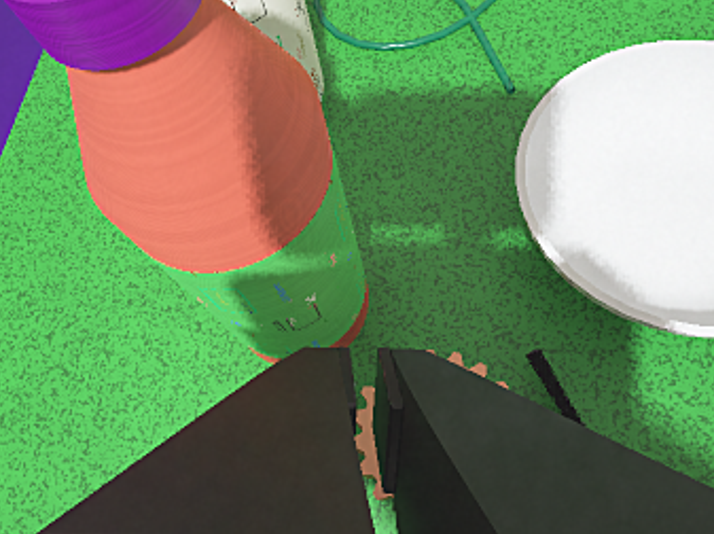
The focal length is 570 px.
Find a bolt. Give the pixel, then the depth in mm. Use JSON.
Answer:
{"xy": [554, 384], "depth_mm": 197}

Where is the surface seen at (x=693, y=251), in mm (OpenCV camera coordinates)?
(121, -6, 214)

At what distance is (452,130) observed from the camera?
0.824ft

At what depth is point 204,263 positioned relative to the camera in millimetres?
124

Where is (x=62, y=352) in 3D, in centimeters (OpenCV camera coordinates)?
(-12.5, 3.6, 23.0)

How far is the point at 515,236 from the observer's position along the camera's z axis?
0.23 m

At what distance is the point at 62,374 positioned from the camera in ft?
0.74

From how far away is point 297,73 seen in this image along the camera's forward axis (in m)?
0.12

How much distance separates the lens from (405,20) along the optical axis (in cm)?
27.9

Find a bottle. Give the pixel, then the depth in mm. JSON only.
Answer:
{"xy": [185, 109], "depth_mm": 96}

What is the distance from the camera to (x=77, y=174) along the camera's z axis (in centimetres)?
26.6

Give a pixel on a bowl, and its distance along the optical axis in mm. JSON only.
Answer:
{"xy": [695, 189], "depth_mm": 223}

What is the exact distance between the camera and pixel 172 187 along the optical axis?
105 millimetres
